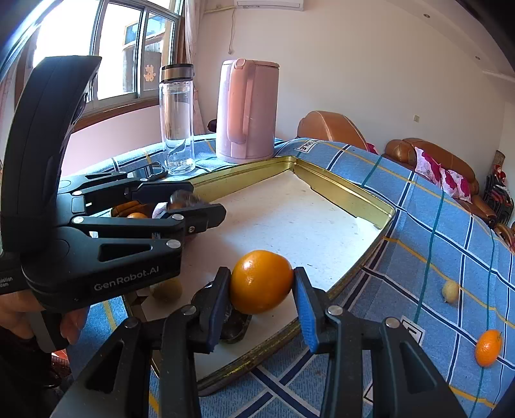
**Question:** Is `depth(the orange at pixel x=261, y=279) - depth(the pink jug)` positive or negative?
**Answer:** negative

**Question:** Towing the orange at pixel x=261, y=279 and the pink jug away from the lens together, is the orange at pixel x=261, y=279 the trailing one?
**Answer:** yes

